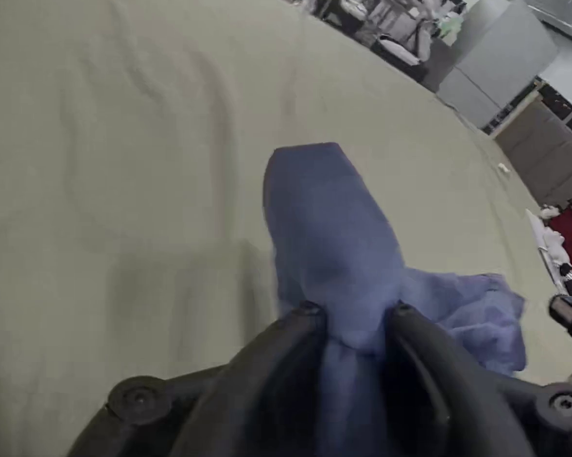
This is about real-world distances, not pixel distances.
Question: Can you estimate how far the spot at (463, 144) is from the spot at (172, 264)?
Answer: 86.4 cm

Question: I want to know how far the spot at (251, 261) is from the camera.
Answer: 22.0 cm

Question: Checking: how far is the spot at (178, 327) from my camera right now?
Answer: 17.0 cm

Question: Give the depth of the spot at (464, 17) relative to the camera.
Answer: 232.3 cm

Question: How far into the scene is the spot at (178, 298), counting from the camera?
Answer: 18.0 cm

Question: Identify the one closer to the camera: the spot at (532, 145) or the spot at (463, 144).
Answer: the spot at (463, 144)

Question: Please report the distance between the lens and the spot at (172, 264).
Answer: 19.0 cm

